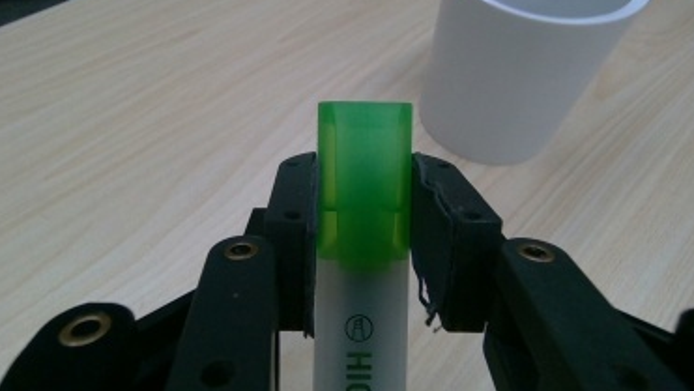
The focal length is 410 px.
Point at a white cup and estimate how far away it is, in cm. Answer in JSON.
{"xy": [543, 0], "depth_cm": 22.9}
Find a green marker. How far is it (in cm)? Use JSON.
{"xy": [363, 128], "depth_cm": 9.5}
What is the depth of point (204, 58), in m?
0.30
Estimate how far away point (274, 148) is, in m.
0.25
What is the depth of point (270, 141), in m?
0.25
